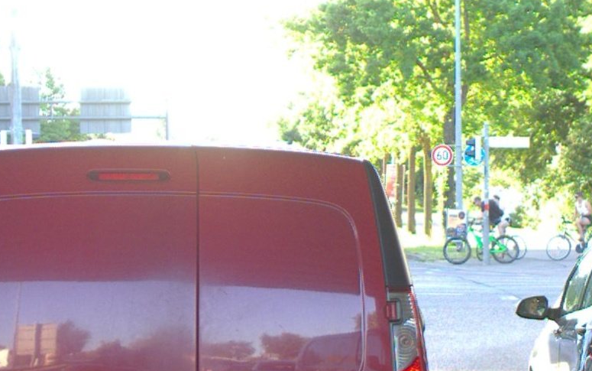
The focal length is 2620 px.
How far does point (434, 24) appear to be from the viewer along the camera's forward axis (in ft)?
248

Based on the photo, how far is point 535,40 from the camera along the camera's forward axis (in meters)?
72.2

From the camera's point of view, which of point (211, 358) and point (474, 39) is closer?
point (211, 358)

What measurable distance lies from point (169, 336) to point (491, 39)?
229 feet

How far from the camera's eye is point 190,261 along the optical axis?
729cm

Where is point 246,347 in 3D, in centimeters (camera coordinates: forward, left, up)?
(728, 14, -45)

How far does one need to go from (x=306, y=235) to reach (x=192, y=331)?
0.43 meters

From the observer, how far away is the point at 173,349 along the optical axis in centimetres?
726

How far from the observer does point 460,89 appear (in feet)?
253

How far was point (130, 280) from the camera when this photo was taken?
7.29 metres

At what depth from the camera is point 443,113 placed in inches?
3093

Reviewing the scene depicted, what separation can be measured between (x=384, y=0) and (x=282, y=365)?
6879cm

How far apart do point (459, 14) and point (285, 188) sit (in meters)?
70.9

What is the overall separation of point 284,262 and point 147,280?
0.38 meters

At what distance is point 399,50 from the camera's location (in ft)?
261

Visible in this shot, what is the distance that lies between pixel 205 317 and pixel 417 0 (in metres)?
68.7

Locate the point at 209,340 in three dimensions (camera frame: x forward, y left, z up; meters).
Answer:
(7.27, 0.24, -0.43)

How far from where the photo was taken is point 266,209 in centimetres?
737

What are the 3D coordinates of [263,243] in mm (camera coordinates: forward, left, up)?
(7318, 91, -161)
